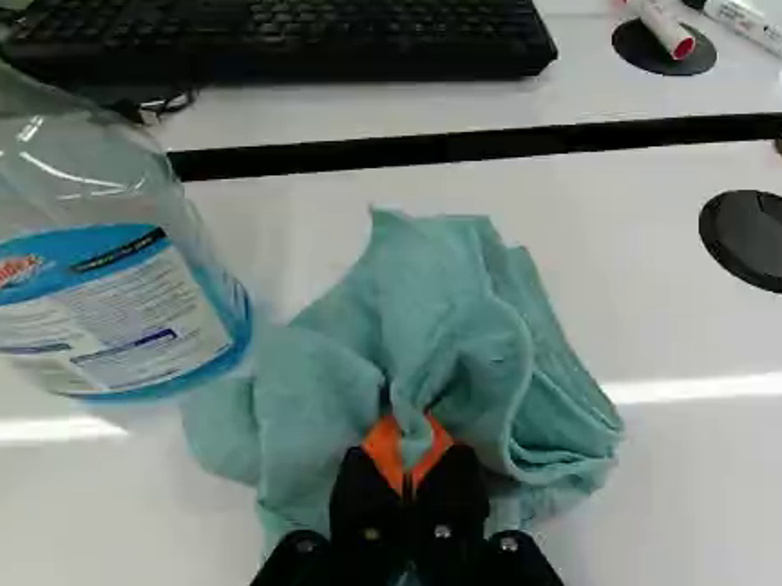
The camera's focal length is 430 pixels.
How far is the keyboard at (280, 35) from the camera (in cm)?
34.4
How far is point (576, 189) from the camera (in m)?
0.308
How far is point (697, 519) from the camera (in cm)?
20.8
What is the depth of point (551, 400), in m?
0.162
